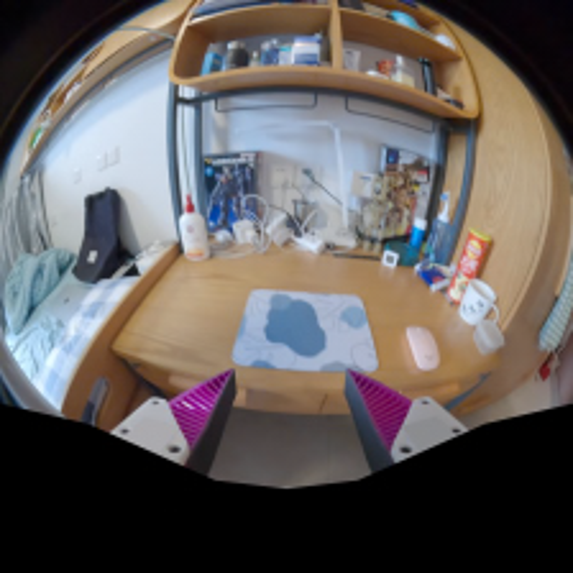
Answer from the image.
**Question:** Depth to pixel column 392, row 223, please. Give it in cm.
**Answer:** 72.2 cm from the camera.

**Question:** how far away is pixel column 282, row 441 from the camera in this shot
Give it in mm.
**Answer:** Maybe 868 mm.

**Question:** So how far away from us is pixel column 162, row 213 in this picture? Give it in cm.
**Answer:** I'd estimate 85.5 cm.

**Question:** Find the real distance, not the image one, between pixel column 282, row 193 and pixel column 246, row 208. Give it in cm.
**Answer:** Roughly 14.3 cm.

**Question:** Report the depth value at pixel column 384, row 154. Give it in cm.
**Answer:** It's roughly 58.6 cm from the lens.

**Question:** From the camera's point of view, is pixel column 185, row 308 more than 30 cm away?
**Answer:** Yep.

